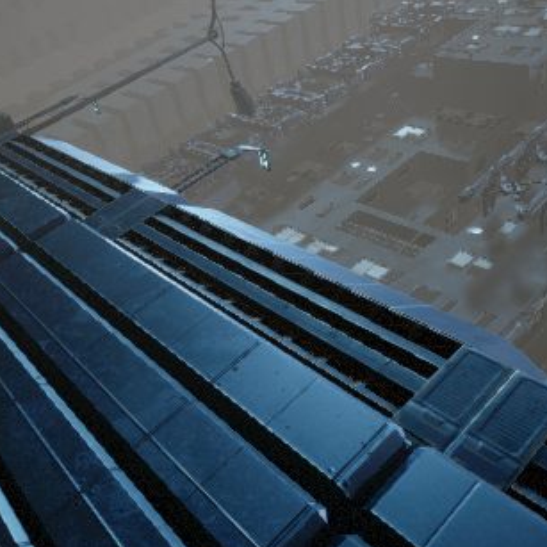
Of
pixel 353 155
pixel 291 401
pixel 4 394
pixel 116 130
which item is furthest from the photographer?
pixel 116 130

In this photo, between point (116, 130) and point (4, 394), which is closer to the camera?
point (4, 394)

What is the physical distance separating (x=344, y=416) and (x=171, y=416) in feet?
5.09

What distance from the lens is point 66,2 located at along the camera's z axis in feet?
234

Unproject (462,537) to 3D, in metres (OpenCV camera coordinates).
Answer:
(1.23, 1.77, 4.16)

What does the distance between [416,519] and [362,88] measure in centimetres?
3876

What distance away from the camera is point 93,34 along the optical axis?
7569cm

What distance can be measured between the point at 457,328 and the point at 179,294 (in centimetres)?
307

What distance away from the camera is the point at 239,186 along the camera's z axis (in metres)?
37.5

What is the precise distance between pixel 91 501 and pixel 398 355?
3.37m

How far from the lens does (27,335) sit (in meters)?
6.46

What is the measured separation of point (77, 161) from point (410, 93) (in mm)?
34296

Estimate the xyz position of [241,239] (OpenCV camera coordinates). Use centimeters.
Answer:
(-49, -48, 792)

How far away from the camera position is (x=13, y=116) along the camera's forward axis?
54193 mm

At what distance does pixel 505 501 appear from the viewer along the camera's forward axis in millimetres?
4307

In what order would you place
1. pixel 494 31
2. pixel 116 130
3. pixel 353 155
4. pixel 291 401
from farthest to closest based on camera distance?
pixel 116 130, pixel 494 31, pixel 353 155, pixel 291 401

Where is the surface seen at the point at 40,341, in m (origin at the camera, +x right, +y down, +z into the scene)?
(-2.73, 0.78, 6.32)

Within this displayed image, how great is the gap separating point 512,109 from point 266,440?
3656 cm

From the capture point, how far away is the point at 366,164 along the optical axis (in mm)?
35175

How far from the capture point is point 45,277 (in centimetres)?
728

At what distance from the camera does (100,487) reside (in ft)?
15.7

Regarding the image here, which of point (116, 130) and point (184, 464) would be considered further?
point (116, 130)

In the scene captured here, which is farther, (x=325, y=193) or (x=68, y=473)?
(x=325, y=193)
